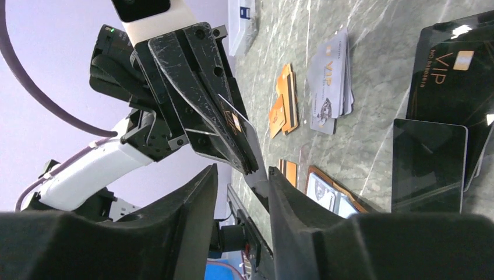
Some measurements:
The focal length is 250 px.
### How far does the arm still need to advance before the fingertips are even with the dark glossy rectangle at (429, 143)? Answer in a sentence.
Along where the gripper points, the separation between its tips and the dark glossy rectangle at (429, 143) is 2.4 centimeters.

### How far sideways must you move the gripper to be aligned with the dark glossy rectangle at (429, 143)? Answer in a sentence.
For the fingers to line up with the dark glossy rectangle at (429, 143), the hand should shift 12.4 centimeters to the right.

